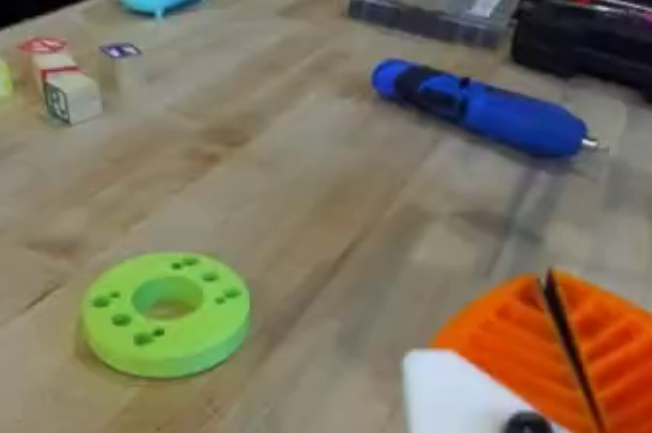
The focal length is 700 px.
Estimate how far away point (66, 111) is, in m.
0.560
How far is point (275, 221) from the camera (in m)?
0.496
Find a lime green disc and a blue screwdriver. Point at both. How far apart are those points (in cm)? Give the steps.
Lime green disc: pixel (163, 306), depth: about 40.4 cm
Blue screwdriver: pixel (529, 122), depth: about 60.3 cm
Offset across the image: about 29.1 cm
Depth offset = 60.3 - 40.4 = 19.9 cm
Straight-line distance = sqrt(offset across the image^2 + depth offset^2) = sqrt(29.1^2 + 19.9^2) = 35.3 cm
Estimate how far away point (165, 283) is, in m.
0.404
